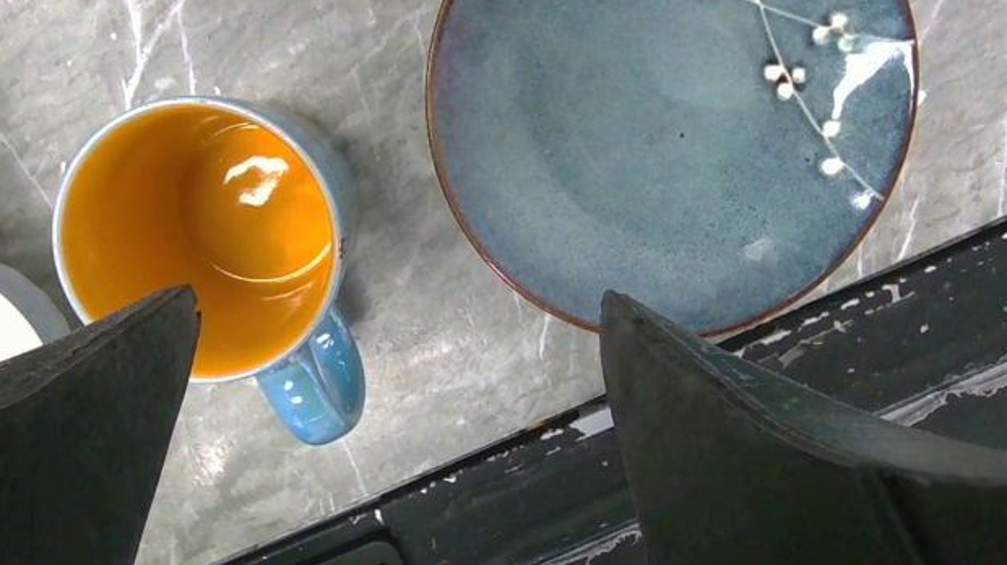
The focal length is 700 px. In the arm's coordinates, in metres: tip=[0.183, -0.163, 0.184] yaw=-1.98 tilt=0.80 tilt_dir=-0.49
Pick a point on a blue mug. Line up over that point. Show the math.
Blue mug: at (122, 216)
Spot straight below the gripper: (380, 224)
Gap right in the image ≈ -0.089 m
Gap up in the image ≈ 0.010 m
Image right, in the arm's axes = (cos(yaw), sin(yaw)) = (cos(-1.98), sin(-1.98)) = (-0.398, -0.917)
Image up, in the arm's axes = (-sin(yaw), cos(yaw)) = (0.917, -0.398)
Move = gap right × image right + gap up × image up = -0.089 × (-0.398, -0.917) + 0.010 × (0.917, -0.398) = (0.045, 0.078) m
Goal = tip + move = (0.183, -0.163) + (0.045, 0.078) = (0.228, -0.085) m
Length of the move = √(0.045² + 0.078²) = 0.090 m
Lined up before moving (within 0.02 m)? 0.090 ≥ 0.02, so no
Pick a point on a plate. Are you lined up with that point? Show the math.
Plate: at (671, 78)
Spot straight below the gripper: (380, 224)
Gap right in the image ≈ 0.130 m
Gap up in the image ≈ 0.068 m
Image right, in the arm's axes = (cos(yaw), sin(yaw)) = (cos(-1.98), sin(-1.98)) = (-0.398, -0.917)
Image up, in the arm's axes = (-sin(yaw), cos(yaw)) = (0.917, -0.398)
Move = gap right × image right + gap up × image up = 0.130 × (-0.398, -0.917) + 0.068 × (0.917, -0.398) = (0.011, -0.146) m
Goal = tip + move = (0.183, -0.163) + (0.011, -0.146) = (0.194, -0.309) m
Length of the move = √(0.011² + (-0.146)²) = 0.146 m
Lined up (within 0.02 m)? 0.146 ≥ 0.02, so no
